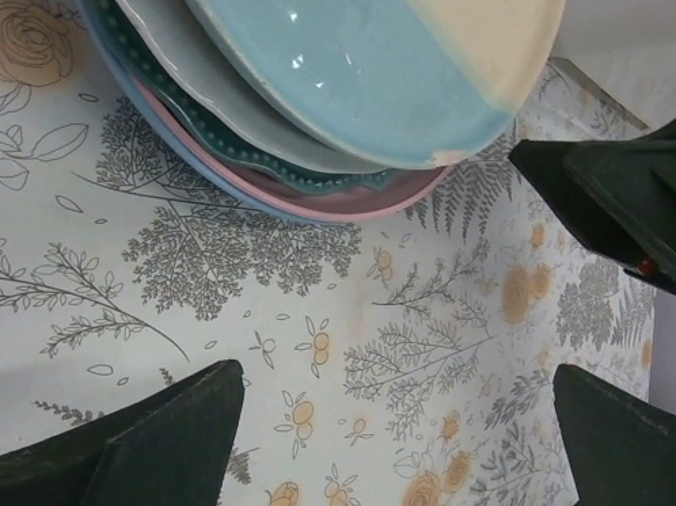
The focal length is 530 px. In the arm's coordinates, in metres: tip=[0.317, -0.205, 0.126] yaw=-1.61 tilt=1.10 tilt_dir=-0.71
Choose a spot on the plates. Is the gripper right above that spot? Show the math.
Plates: at (318, 75)
Where the gripper would land: (193, 336)
Offset right in the image ≈ 0.003 m
Offset up in the image ≈ 0.089 m
Image right, in the arm's axes = (cos(yaw), sin(yaw)) = (cos(-1.61), sin(-1.61)) = (-0.039, -0.999)
Image up, in the arm's axes = (-sin(yaw), cos(yaw)) = (0.999, -0.039)
Move = offset right * image right + offset up * image up = 0.003 * (-0.039, -0.999) + 0.089 * (0.999, -0.039) = (0.089, -0.006) m
Goal = tip + move = (0.317, -0.205) + (0.089, -0.006) = (0.406, -0.211) m
Distance to move = sqrt(0.089^2 + (-0.006)^2) = 0.089 m
Lined up (within 0.02 m)? 0.089 >= 0.02, so no
